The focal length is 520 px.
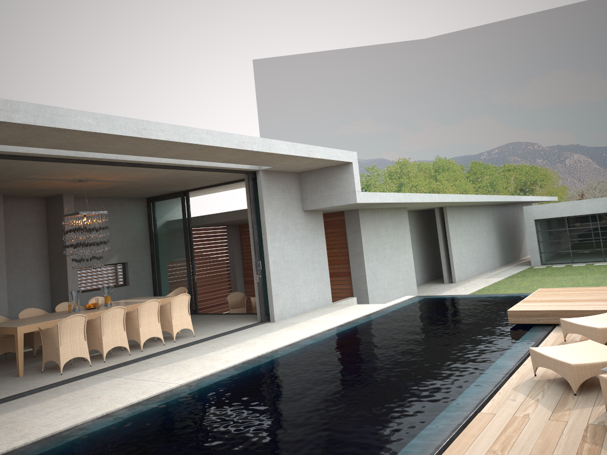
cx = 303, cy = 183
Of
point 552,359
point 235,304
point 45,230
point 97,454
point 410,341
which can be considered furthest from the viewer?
point 235,304

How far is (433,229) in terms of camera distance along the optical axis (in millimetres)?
22957

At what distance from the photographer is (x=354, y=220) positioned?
48.5 feet

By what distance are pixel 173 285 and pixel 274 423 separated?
9.65 metres

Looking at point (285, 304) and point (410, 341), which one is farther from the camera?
point (285, 304)

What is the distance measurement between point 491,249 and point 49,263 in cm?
1924

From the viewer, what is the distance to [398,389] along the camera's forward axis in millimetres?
5625

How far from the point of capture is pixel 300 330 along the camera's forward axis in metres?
9.74

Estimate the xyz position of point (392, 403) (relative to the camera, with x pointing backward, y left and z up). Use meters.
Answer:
(-5.18, -0.88, -2.18)

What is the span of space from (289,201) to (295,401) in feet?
22.3

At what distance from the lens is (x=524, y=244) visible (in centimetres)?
3011

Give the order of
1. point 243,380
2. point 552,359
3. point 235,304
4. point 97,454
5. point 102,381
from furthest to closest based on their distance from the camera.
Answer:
point 235,304, point 102,381, point 243,380, point 552,359, point 97,454

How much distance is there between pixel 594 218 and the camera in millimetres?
22916

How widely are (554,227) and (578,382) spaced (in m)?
20.9

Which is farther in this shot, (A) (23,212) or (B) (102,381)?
(A) (23,212)

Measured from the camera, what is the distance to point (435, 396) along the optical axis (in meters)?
5.29

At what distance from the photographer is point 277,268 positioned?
1139 centimetres

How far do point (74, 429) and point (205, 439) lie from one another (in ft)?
5.42

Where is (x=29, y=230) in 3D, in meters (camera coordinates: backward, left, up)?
(-11.94, 6.25, -1.06)

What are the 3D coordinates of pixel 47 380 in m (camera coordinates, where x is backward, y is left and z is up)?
(-7.65, 3.74, -2.88)

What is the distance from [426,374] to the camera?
19.9ft

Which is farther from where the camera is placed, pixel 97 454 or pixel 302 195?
pixel 302 195

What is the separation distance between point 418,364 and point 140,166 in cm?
561
